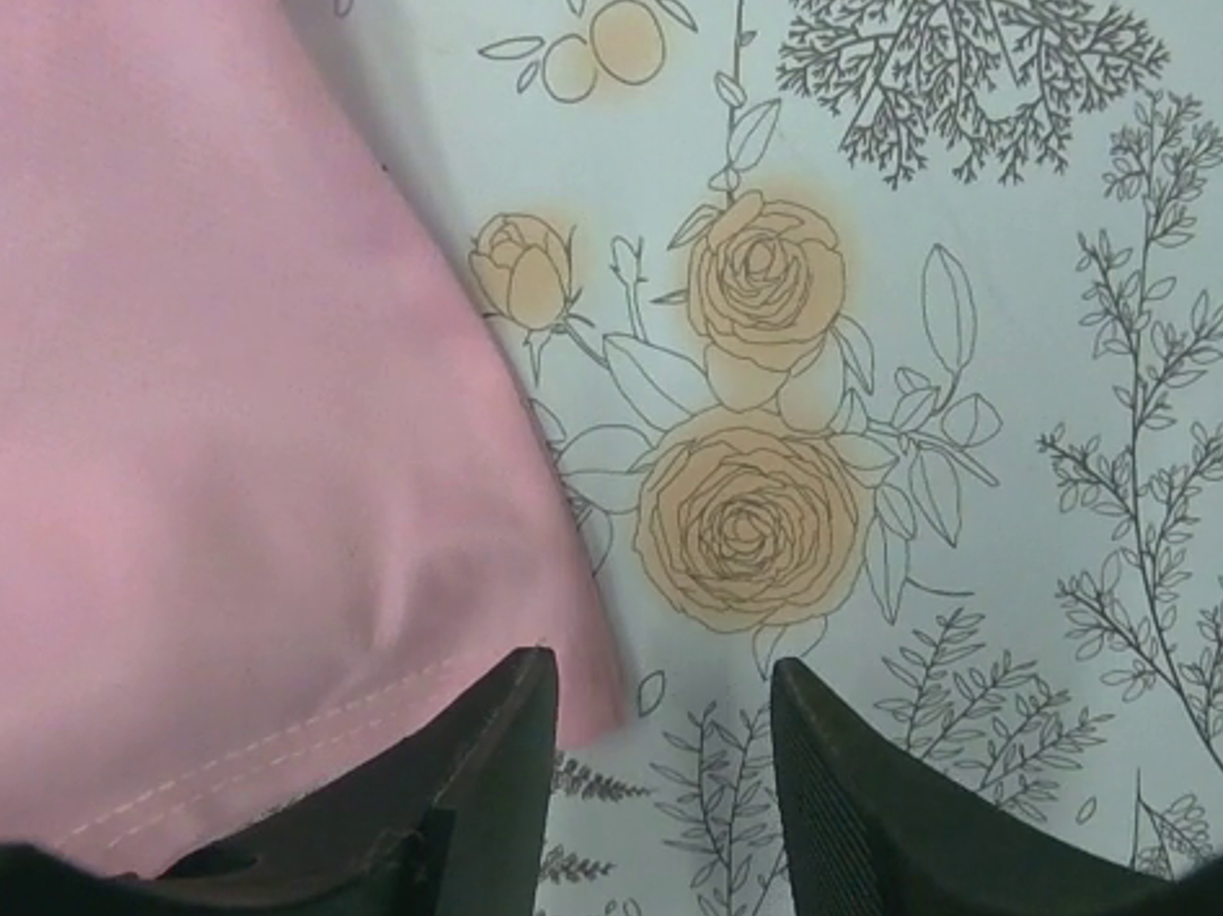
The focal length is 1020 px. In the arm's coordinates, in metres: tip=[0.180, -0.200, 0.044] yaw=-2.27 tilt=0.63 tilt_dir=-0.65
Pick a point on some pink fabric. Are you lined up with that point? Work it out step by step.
Pink fabric: at (210, 505)
Spot straight below the gripper: (663, 608)
Gap right in the image ≈ -0.079 m
Gap up in the image ≈ 0.019 m
Image right, in the arm's axes = (cos(yaw), sin(yaw)) = (cos(-2.27), sin(-2.27)) = (-0.644, -0.765)
Image up, in the arm's axes = (-sin(yaw), cos(yaw)) = (0.765, -0.644)
Move = gap right * image right + gap up * image up = -0.079 * (-0.644, -0.765) + 0.019 * (0.765, -0.644) = (0.065, 0.048) m
Goal = tip + move = (0.180, -0.200) + (0.065, 0.048) = (0.245, -0.152) m
Distance to move = sqrt(0.065^2 + 0.048^2) = 0.081 m
Lined up (within 0.02 m)? 0.081 >= 0.02, so no
